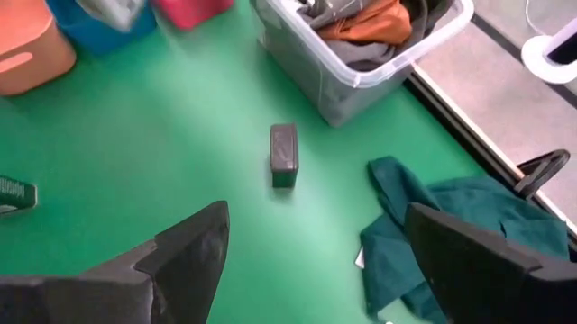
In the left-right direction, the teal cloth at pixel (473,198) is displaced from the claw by 22.0 centimeters to the right.
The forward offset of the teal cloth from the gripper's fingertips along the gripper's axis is 23.5 centimeters.
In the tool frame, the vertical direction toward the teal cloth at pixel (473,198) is down.
